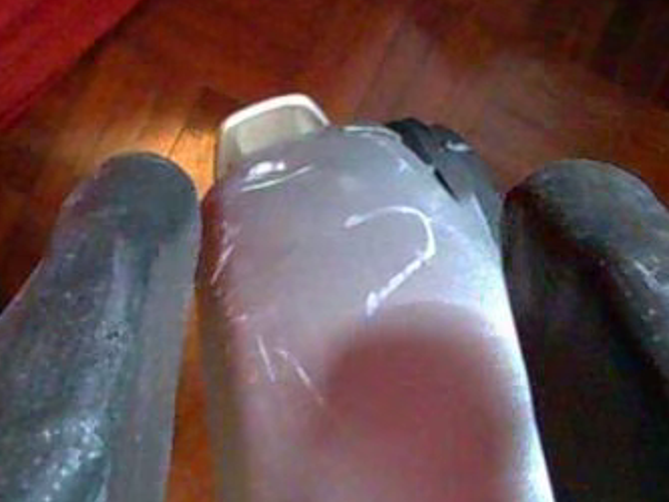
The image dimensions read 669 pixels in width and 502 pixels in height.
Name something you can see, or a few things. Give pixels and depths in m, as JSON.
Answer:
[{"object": "translucent bottle", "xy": [350, 342], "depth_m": 0.119}]

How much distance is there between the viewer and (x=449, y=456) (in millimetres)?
105

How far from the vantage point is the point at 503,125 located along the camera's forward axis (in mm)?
563

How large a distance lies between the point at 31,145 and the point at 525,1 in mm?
358

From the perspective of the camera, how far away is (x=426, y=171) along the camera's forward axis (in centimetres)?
15.6

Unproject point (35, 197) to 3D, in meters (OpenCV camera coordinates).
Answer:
(-0.211, -0.037, 0.556)

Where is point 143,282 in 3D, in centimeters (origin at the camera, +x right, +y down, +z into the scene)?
(-1.7, 0.3, 7.2)

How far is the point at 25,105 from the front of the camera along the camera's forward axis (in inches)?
20.66

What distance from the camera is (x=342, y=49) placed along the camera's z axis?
0.549 m

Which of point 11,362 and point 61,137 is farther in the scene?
point 61,137

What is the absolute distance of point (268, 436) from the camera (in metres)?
0.122

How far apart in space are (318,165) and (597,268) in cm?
9.4

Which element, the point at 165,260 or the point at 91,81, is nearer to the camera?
the point at 165,260

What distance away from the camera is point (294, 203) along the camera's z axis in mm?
152

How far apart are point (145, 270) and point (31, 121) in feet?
1.712

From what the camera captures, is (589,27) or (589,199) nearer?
(589,199)

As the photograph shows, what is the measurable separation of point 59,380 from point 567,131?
1.788 feet

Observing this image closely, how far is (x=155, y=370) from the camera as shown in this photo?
0.238 ft
